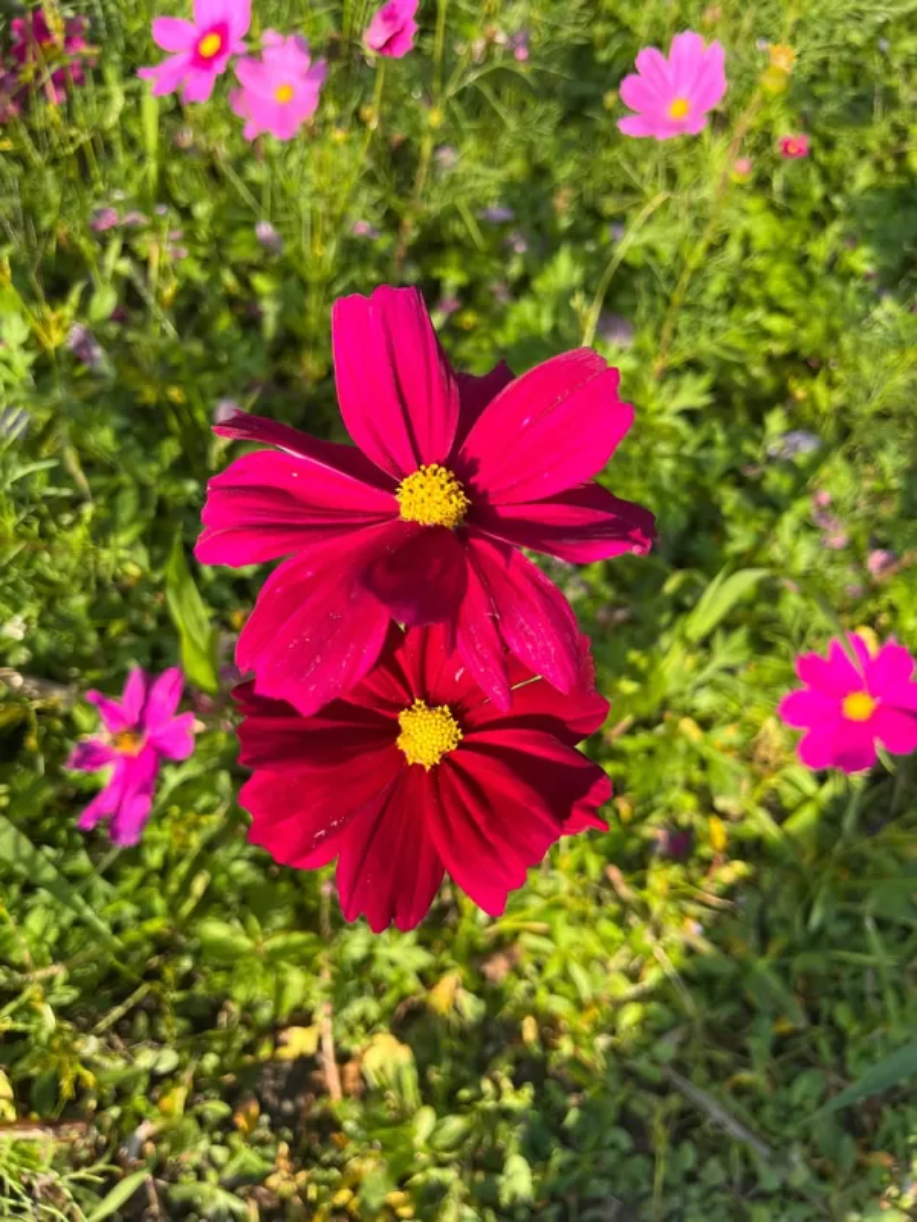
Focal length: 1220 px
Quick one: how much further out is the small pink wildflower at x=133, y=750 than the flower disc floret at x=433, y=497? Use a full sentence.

Along the optical axis, the small pink wildflower at x=133, y=750 is offset behind the flower disc floret at x=433, y=497 by 0.111 metres.

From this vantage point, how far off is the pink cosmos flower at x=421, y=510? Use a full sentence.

The pink cosmos flower at x=421, y=510 appears at a camera distance of 0.222 metres.

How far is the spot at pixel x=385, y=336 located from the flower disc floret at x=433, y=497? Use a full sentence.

In the real scene, the spot at pixel x=385, y=336 and the flower disc floret at x=433, y=497 are separated by 0.031 metres, point to point.

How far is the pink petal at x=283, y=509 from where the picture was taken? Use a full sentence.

The camera depth at the pink petal at x=283, y=509 is 0.216 metres.

